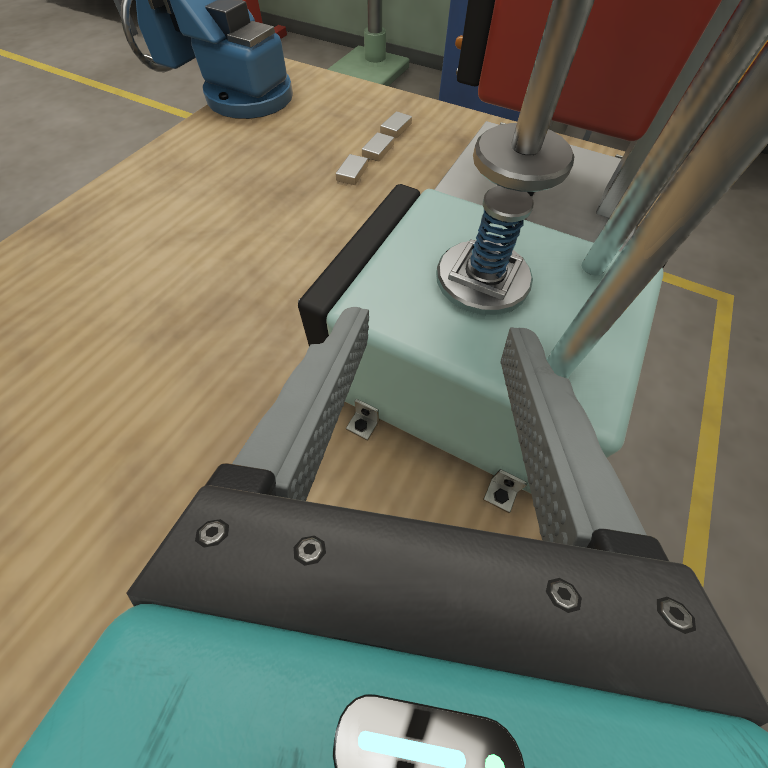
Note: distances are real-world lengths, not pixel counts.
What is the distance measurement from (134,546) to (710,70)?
1.783ft

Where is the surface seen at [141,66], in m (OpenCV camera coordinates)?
(-1.621, -2.123, 2.557)

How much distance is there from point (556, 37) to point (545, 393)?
181mm

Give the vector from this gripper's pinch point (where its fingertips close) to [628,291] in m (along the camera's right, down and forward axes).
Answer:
(0.103, -0.026, 0.031)

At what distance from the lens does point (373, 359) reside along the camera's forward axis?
319mm

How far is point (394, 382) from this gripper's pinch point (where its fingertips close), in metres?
0.17

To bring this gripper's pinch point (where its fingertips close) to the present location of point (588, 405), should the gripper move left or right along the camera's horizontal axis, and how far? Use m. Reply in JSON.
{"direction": "right", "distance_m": 0.122}

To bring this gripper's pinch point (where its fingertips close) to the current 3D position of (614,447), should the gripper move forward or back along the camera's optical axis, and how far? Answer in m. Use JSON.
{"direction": "forward", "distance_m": 0.094}

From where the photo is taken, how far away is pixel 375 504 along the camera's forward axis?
0.38 m

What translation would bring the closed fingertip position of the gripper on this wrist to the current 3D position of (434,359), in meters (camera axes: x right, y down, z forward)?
(0.016, 0.003, 0.122)

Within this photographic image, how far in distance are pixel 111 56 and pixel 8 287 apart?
10.774ft

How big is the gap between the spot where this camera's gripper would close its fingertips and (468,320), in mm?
150

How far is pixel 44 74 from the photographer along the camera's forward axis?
97.90 inches

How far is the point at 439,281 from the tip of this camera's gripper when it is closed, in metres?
0.17

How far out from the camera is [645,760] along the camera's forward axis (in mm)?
39

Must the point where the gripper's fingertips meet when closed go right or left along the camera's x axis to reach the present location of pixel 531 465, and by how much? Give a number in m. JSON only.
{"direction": "right", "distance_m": 0.019}

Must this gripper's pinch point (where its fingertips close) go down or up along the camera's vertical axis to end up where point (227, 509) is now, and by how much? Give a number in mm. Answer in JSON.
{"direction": "down", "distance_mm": 41}

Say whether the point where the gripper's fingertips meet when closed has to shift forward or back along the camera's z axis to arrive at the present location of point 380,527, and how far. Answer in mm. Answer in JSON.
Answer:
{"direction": "back", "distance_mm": 104}

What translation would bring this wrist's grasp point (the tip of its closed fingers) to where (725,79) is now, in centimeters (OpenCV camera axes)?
(16.1, -14.3, 4.0)

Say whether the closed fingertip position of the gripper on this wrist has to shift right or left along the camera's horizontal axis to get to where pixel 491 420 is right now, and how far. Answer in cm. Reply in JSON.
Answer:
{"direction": "right", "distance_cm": 6.3}
